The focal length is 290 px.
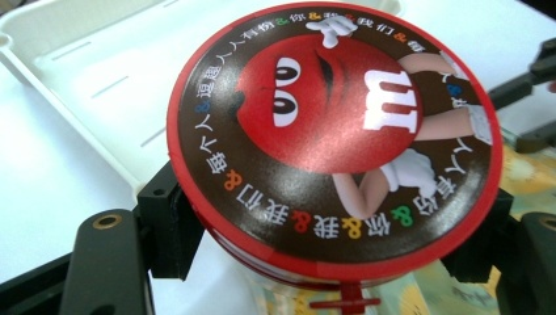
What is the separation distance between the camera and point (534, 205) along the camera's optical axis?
0.715 ft

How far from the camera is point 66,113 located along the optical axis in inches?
7.27

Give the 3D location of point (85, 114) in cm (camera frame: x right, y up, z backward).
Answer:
(-15.3, 3.4, -22.5)

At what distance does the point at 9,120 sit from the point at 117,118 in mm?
77

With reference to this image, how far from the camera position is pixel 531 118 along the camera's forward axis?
0.966 ft

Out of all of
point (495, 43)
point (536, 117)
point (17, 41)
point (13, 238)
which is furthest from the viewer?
point (495, 43)

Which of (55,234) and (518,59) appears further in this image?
(518,59)

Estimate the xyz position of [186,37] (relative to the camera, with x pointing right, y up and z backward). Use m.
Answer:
(-0.090, 0.118, -0.279)

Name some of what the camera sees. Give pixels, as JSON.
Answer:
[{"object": "round red-lidded candy tin", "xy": [335, 141]}]

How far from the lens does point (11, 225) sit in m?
0.185

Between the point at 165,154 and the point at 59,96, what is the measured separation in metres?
0.103

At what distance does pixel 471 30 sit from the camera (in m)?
0.355

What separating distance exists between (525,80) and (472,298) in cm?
17.9

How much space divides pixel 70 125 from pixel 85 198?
6.5 centimetres

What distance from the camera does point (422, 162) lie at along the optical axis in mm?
59

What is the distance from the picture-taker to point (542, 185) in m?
0.220

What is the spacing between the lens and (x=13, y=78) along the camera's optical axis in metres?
0.233

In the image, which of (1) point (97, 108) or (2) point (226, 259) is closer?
(2) point (226, 259)
